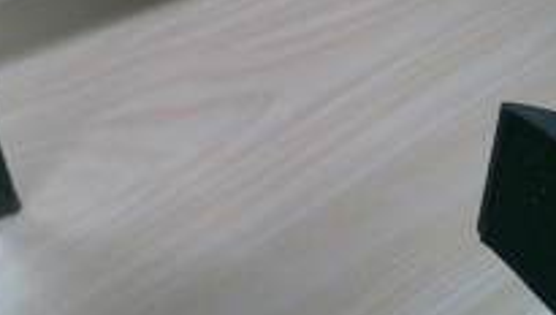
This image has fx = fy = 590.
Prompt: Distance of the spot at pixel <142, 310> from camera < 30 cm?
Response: yes

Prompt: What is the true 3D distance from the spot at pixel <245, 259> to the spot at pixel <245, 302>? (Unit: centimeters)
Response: 1.5 cm

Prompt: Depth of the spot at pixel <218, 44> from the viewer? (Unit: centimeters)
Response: 24.9 cm

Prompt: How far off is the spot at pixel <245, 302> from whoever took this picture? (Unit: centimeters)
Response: 18.4 cm

